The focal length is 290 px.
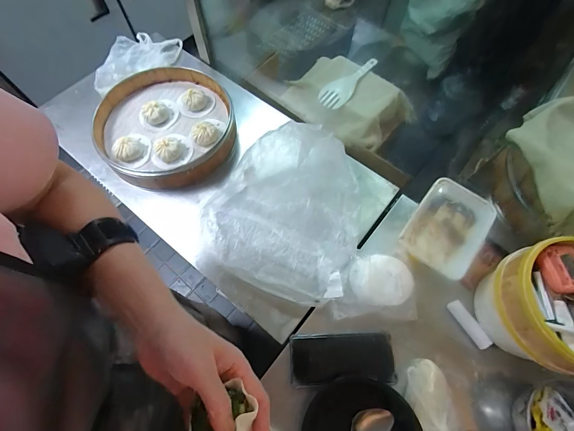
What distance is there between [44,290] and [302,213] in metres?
0.441

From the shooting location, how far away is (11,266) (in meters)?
0.198

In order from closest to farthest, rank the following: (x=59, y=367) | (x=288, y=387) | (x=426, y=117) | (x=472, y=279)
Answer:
(x=59, y=367)
(x=288, y=387)
(x=472, y=279)
(x=426, y=117)

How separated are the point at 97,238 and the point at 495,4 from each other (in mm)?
1742

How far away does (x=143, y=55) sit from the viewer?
2.504ft

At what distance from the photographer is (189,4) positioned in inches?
25.55

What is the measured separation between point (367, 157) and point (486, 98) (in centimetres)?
120.0

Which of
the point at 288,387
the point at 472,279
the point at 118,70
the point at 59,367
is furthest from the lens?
the point at 118,70

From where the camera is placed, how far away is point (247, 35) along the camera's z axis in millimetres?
856

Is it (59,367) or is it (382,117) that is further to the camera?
(382,117)

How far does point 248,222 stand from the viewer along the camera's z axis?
1.905ft

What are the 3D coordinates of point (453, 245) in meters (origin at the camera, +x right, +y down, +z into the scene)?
(0.282, 0.051, 0.496)

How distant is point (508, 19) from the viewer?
121.4cm

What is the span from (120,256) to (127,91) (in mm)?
533

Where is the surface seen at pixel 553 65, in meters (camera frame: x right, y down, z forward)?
(1.075, -0.605, 1.182)

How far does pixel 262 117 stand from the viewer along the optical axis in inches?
28.90

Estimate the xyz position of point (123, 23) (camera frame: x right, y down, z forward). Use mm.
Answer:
(-743, -872, 1333)

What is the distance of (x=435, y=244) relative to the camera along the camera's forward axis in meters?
0.499

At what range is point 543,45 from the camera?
1.113 metres

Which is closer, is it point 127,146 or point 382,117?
point 127,146

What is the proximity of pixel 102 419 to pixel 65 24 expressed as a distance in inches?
57.18

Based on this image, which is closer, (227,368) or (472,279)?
(227,368)

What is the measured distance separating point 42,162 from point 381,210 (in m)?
0.543
